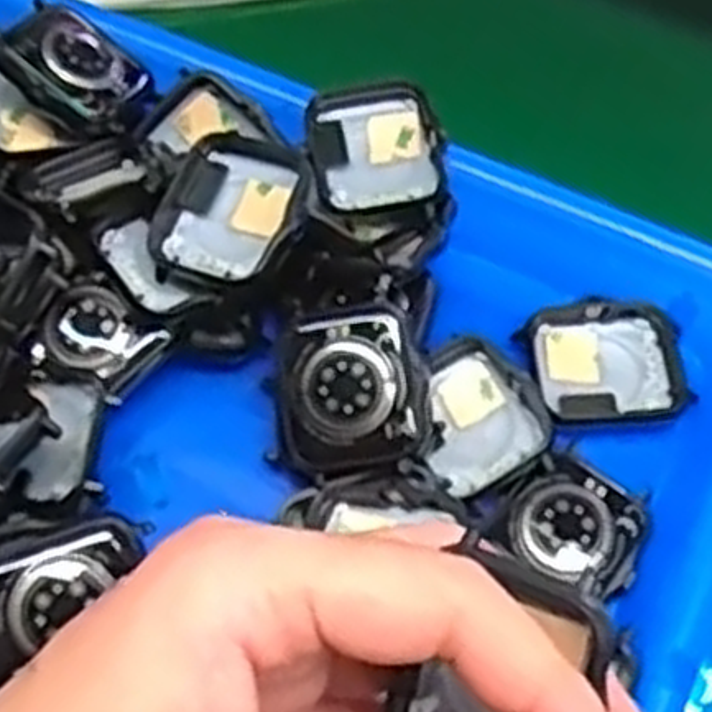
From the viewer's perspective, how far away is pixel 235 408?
0.369 metres

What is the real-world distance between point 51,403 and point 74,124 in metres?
0.089

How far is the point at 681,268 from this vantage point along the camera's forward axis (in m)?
0.358

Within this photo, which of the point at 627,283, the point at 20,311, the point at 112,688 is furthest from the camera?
the point at 627,283

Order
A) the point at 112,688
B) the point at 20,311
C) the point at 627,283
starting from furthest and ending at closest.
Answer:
1. the point at 627,283
2. the point at 20,311
3. the point at 112,688

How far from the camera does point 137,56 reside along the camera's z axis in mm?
384

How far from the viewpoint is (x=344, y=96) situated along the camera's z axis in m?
0.363

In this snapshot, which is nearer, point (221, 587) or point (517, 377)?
point (221, 587)

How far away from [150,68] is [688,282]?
0.581 ft

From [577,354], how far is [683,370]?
0.030 meters

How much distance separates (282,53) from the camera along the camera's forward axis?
1.554 ft

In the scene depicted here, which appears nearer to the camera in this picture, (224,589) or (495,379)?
(224,589)

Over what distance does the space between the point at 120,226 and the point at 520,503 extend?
0.132m

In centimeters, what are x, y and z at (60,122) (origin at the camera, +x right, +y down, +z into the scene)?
(-8.8, -7.0, 36.6)

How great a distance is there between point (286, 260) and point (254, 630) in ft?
0.534

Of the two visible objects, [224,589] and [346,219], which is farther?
[346,219]

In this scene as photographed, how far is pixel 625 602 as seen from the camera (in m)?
0.324

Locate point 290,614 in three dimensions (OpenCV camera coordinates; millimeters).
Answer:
(-11, 42, 205)

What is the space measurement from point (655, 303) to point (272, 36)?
190mm

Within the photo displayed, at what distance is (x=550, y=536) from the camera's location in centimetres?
32.7

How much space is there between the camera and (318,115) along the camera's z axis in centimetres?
36.2

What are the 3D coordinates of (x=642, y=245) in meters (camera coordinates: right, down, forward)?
(0.083, -0.032, 0.356)

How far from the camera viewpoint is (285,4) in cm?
45.0
